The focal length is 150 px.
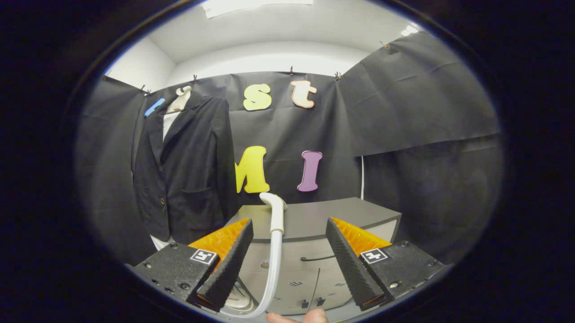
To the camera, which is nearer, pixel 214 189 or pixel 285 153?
pixel 214 189

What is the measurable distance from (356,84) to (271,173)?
2.850 feet

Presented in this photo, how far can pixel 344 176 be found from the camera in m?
0.929

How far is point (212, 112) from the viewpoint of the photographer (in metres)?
0.404

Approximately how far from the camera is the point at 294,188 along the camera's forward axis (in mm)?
910

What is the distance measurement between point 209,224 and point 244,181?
0.527 metres

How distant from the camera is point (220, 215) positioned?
363mm

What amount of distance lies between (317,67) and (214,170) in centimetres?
125.4

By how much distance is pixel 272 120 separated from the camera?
906 mm

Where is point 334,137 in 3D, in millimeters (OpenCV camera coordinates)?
(295, -206, 946)

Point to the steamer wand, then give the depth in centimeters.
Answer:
[276,215], 34.6 centimeters

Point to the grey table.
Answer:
[315, 220]

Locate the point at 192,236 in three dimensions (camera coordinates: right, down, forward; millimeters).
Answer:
(-298, 251, 302)

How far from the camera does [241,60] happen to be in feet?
2.981

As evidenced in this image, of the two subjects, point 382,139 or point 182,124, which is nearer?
point 182,124

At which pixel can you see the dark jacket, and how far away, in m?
(184, 170), 0.340 m

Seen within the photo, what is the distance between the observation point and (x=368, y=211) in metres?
0.399

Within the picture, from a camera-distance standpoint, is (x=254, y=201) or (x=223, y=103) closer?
(x=223, y=103)

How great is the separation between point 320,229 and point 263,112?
85.7cm

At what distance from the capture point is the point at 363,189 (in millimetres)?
897
